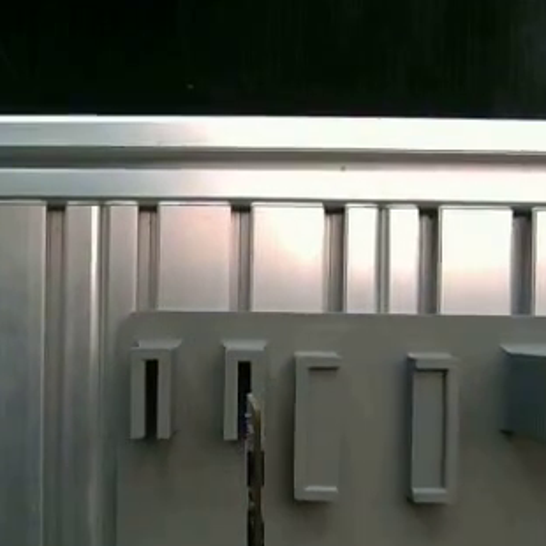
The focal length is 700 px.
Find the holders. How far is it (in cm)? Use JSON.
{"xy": [317, 427], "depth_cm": 28.1}
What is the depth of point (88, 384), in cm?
29.9
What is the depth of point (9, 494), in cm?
30.0
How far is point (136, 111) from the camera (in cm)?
113.2
